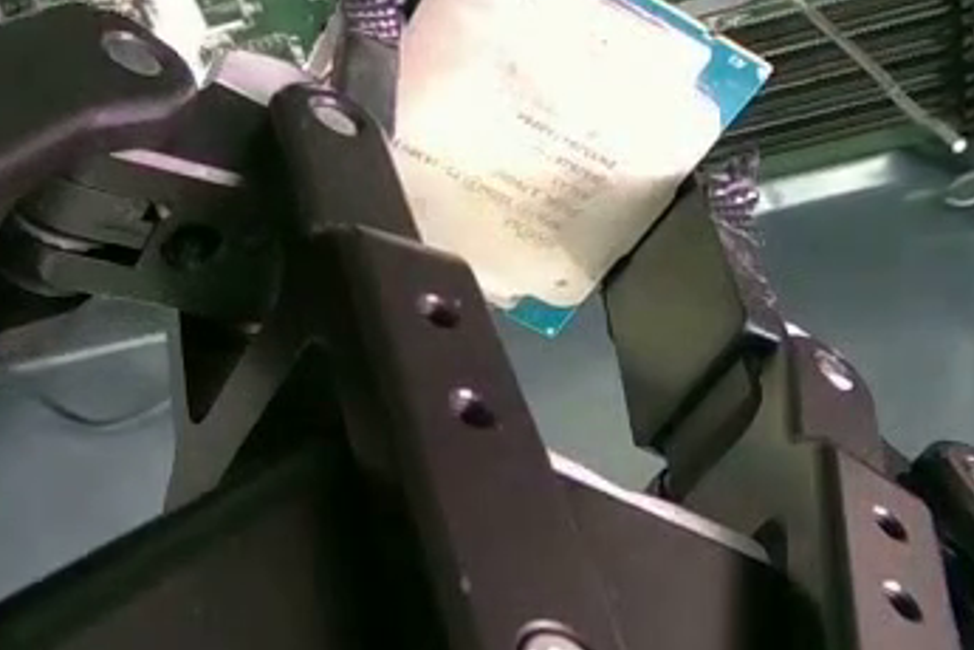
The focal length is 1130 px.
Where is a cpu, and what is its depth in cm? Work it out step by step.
Position in the image: (563, 122)
Edges: (400, 48), (667, 206)
Apparent size = sqrt((667 - 400)^2 + (206 - 48)^2) = 310 px
Real size ≈ 4.2 cm
Distance from the camera = focal length * real size / apparent size = 1130 * 4.2 / 310 = 15.3 cm
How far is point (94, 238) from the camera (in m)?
0.102
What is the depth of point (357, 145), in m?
0.108
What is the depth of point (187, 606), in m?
0.063
